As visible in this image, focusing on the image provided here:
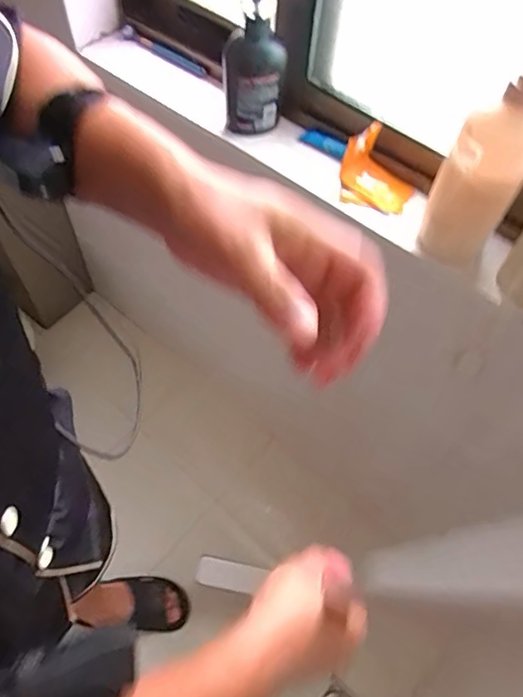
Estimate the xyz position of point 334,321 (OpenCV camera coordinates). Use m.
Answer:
(0.046, -0.017, 0.345)

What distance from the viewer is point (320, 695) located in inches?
50.40

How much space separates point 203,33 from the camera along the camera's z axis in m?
0.898

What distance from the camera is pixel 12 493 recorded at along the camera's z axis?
0.377 m

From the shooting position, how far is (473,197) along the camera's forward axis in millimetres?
613

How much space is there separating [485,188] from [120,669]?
1.806ft

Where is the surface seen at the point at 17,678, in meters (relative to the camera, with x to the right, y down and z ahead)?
(-0.136, 0.183, 0.308)

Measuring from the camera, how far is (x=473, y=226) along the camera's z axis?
25.76 inches

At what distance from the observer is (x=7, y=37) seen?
0.357m

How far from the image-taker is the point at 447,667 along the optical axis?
121.6cm

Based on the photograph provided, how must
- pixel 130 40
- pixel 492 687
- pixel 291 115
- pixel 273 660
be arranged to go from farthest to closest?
pixel 492 687 > pixel 130 40 > pixel 291 115 > pixel 273 660

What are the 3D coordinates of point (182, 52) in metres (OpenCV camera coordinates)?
(-0.131, -0.490, 0.873)

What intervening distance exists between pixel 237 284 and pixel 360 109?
51.3cm

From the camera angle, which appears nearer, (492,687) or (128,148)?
(128,148)

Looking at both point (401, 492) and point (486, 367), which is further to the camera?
point (401, 492)

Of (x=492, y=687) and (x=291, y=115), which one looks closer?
(x=291, y=115)

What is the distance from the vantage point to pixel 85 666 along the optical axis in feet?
1.050

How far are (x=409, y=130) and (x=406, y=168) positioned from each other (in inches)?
2.37

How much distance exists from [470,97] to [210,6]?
500 mm

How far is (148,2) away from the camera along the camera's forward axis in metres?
0.912

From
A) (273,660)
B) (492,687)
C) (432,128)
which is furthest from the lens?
(492,687)

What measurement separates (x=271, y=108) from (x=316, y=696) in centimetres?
124.3

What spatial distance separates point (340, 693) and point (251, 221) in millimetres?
1288
